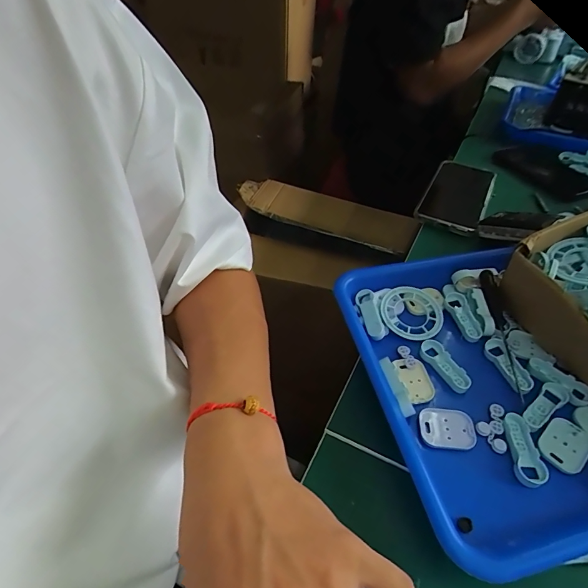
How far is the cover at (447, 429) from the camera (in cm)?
28.8
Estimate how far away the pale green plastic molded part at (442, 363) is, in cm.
32.4
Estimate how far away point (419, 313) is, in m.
0.352
